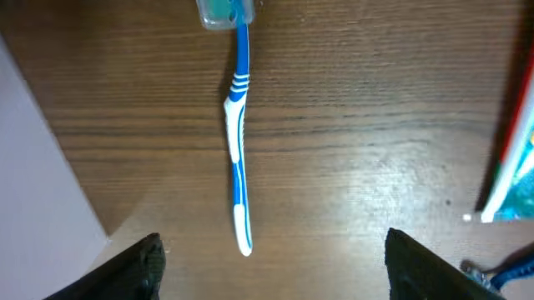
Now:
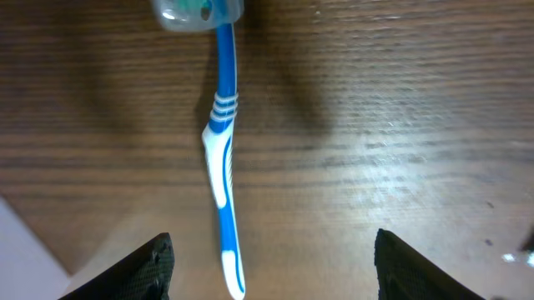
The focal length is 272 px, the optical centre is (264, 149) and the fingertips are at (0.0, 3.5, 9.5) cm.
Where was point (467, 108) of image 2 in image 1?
[412, 86]
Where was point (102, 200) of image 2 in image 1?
[143, 163]
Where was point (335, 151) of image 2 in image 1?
[321, 121]
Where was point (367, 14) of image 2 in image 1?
[335, 20]
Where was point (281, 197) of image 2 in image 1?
[281, 160]
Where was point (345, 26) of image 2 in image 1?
[321, 28]
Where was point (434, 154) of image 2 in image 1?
[394, 123]
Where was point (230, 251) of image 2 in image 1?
[241, 205]
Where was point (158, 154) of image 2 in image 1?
[190, 123]
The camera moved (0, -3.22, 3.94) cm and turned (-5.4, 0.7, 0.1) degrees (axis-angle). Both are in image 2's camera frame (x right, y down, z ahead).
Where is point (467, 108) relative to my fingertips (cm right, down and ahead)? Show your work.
Same point in image 1: (412, 86)
Lens distortion: small
With the camera's turn undone = (412, 86) rotated by (5.4, -0.7, -0.1) degrees = (411, 59)
Parallax in x = 411 - 467 = -56 px
Pixels from centre = 411 - 264 = 147 px
Depth = (focal length × move right - pixels from centre × move ahead) / parallax = (272 × 0 - 147 × 3.94) / (-56) = (0 - 579.18) / (-56) = -579.18 / (-56) = 10.3 cm
Right of the camera = (x - centre x) × depth / focal length = (467 - 264) × 10.3 / 272 = 7.7 cm
Down from the camera = (y - centre y) × depth / focal length = (108 - 149) × 10.3 / 272 = -1.6 cm
From the fingertips = (right, down, depth) - fingertips = (7.7, -1.6, 10.3) - (0.0, 3.5, 9.5) = (7.7, -5.1, 0.8) cm
Between the fingers? no
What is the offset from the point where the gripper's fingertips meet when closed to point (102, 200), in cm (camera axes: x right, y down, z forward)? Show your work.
Same point in image 1: (143, 163)
Lens distortion: small
With the camera's turn undone = (143, 163) rotated by (5.4, -0.7, -0.1) degrees = (139, 138)
Parallax in y = 138 - 200 = -62 px
Pixels from centre = 138 - 149 = -11 px
Depth = (focal length × move down - pixels from centre × move ahead) / parallax = (272 × (-3.22) - (-11) × 3.94) / (-62) = (-875.84 - (-43.34)) / (-62) = -832.5 / (-62) = 13.4 cm
Right of the camera = (x - centre x) × depth / focal length = (102 - 264) × 13.4 / 272 = -8.0 cm
Down from the camera = (y - centre y) × depth / focal length = (200 - 149) × 13.4 / 272 = 2.5 cm
From the fingertips = (right, down, depth) - fingertips = (-8.0, 2.5, 13.4) - (0.0, 3.5, 9.5) = (-8.0, -1.0, 3.9) cm
Between the fingers? no
